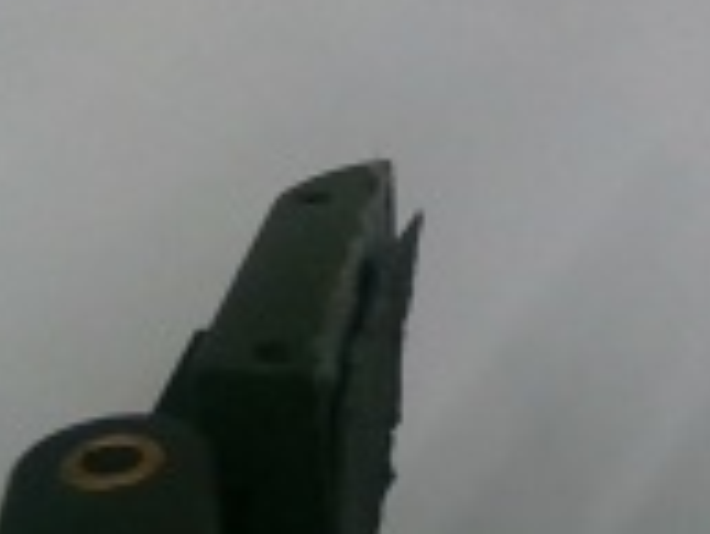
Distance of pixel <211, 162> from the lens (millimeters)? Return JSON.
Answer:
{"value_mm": 195}
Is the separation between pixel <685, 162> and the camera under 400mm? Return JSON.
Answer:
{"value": true}
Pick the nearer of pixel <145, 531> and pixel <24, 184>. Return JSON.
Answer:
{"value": "pixel <145, 531>"}
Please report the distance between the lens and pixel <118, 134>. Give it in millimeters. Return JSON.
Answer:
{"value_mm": 198}
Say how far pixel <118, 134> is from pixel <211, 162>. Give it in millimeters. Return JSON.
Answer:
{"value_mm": 16}
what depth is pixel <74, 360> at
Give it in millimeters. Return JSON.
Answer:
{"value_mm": 181}
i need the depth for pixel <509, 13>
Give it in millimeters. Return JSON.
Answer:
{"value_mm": 205}
